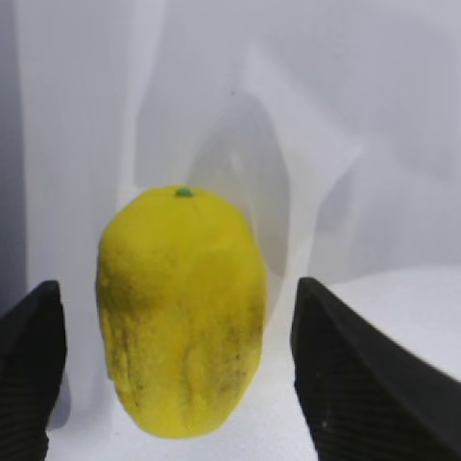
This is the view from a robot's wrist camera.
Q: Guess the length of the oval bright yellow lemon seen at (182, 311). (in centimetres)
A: 6.7
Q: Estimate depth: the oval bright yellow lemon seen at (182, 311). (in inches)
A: 4.6
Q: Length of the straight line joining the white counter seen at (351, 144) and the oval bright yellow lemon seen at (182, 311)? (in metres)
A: 0.061
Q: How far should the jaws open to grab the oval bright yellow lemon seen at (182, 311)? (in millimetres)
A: 46
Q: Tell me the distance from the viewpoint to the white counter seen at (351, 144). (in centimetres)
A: 12.3
